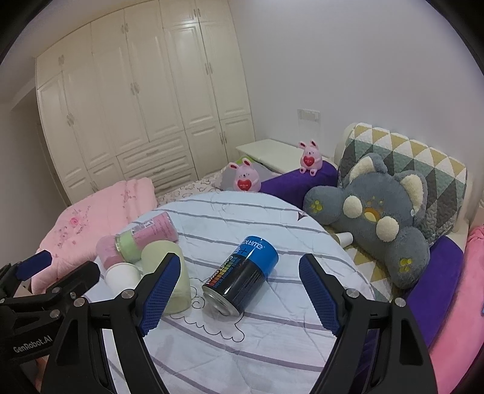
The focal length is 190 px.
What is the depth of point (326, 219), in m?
0.754
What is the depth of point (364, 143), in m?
0.707
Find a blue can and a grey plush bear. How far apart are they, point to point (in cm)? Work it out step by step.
Blue can: at (234, 283), depth ~ 22.1 cm
Grey plush bear: at (380, 207), depth ~ 54.7 cm
Gap across the image ~ 54.2 cm
Depth gap = 54.7 - 22.1 = 32.6 cm
Total distance = sqrt(gap across the image**2 + depth gap**2) = sqrt(54.2**2 + 32.6**2) = 63.2 cm
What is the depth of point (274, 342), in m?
0.189
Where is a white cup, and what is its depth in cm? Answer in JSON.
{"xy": [121, 277], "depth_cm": 24.5}
